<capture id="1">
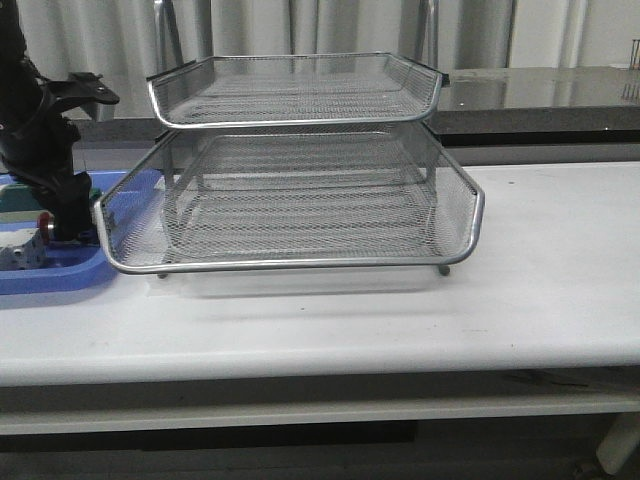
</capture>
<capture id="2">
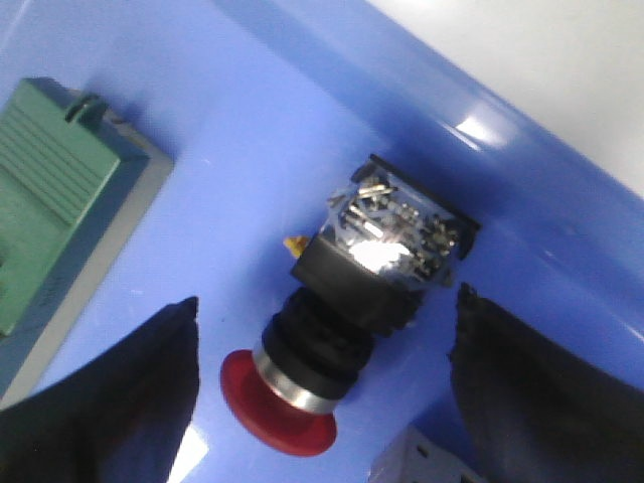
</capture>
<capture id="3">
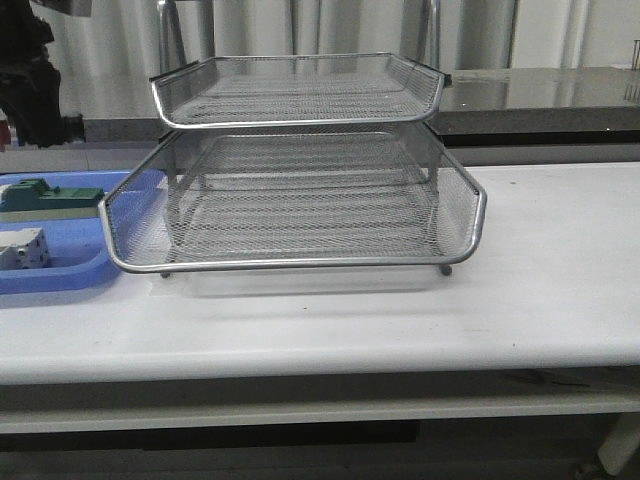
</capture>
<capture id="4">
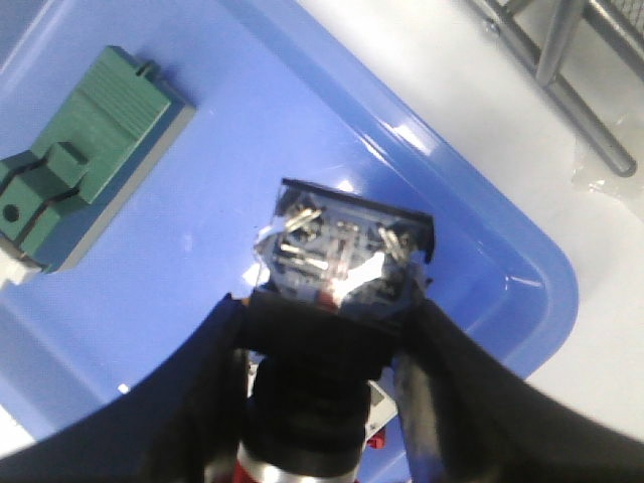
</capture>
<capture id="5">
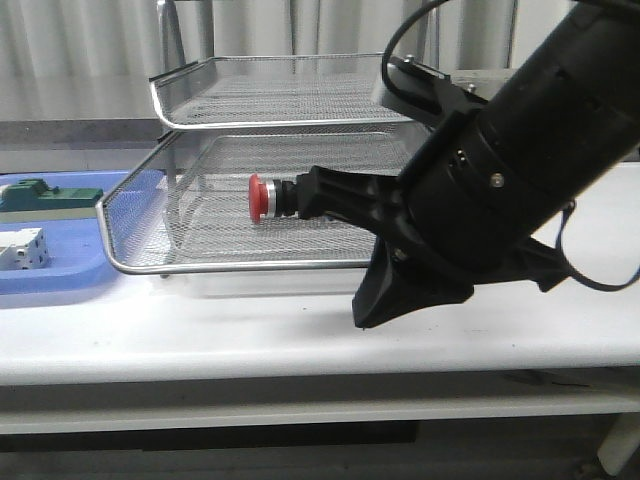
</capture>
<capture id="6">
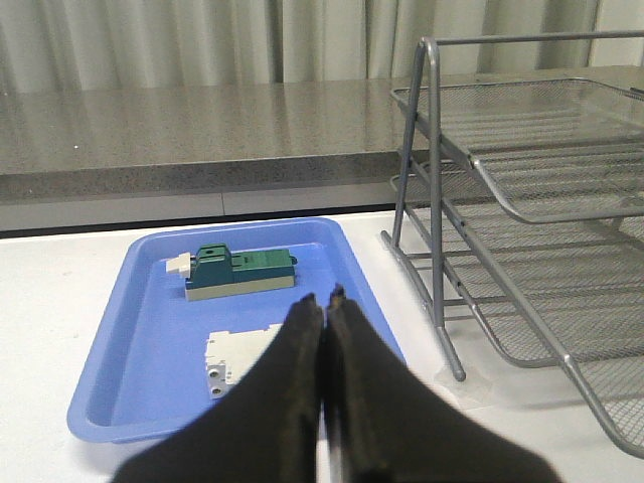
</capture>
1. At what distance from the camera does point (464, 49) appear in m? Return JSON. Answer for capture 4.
{"result_m": 0.246}
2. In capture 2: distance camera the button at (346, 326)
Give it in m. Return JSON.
{"result_m": 0.134}
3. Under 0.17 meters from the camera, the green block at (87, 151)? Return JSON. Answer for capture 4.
{"result": false}
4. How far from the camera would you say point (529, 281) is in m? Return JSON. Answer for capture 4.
{"result_m": 0.233}
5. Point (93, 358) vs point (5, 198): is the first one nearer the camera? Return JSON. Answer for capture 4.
{"result": false}
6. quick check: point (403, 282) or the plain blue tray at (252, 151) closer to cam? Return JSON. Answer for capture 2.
{"result": "point (403, 282)"}
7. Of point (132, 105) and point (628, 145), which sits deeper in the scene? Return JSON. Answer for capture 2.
{"result": "point (132, 105)"}
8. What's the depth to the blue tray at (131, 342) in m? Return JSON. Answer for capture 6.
{"result_m": 0.476}
